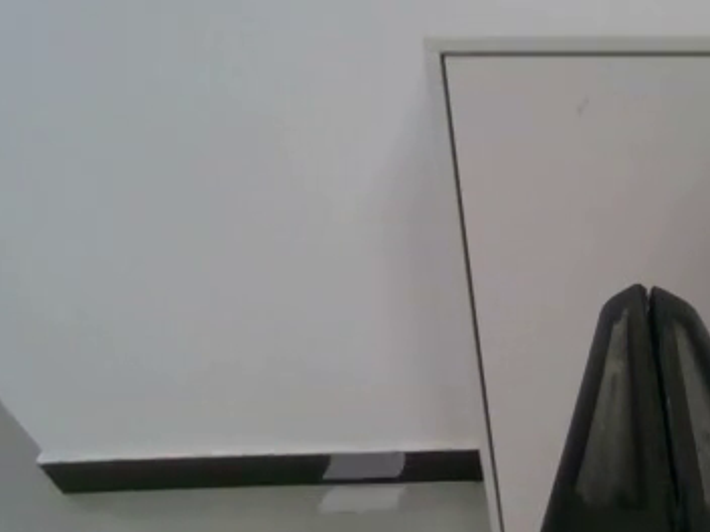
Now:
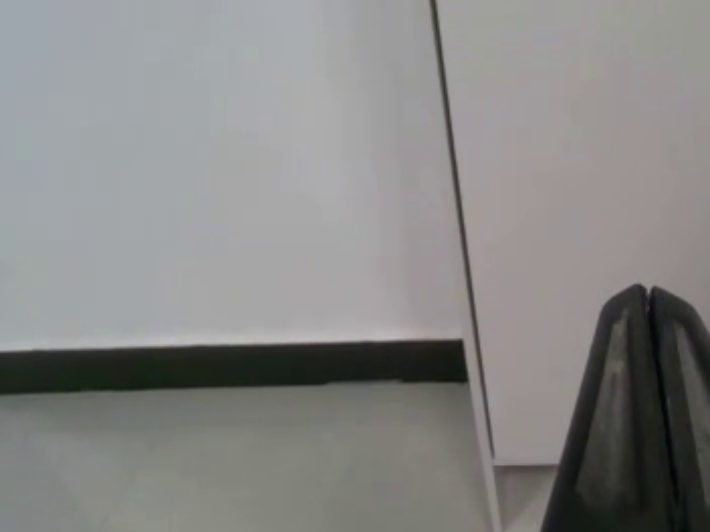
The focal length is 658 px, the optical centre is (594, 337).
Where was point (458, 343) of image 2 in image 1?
[475, 452]
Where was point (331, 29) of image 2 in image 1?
[378, 230]
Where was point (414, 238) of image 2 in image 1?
[439, 375]
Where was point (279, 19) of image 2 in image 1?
[336, 223]
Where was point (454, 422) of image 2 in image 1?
[470, 522]
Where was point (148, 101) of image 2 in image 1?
[225, 280]
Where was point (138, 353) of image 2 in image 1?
[199, 461]
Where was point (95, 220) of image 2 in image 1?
[173, 364]
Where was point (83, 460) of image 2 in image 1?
out of view
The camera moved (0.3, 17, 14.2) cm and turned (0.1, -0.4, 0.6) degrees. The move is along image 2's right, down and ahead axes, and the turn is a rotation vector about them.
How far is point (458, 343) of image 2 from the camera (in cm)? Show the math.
Same point in image 1: (475, 452)
Lens distortion: small
With the camera's turn undone = (475, 452) rotated by (-0.1, 0.4, -0.6) degrees = (481, 454)
Parallax in y = 454 - 343 = 111 px
Pixels from centre = 454 - 337 = 117 px
Depth = (focal length * move down - pixels from centre * move ahead) / parallax = (658 * 17 - 117 * 14.2) / 111 = (11186 - 1661.4) / 111 = 9524.6 / 111 = 85.8 cm
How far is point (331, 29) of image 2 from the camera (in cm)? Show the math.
Same point in image 1: (378, 230)
Lens distortion: small
With the camera's turn undone = (378, 230) rotated by (-0.1, 0.4, -0.6) degrees = (382, 234)
Parallax in y = 234 - 29 = 205 px
Pixels from centre = 234 - 337 = -103 px
Depth = (focal length * move down - pixels from centre * move ahead) / parallax = (658 * 17 - (-103) * 14.2) / 205 = (11186 - (-1462.6)) / 205 = 12648.6 / 205 = 61.7 cm
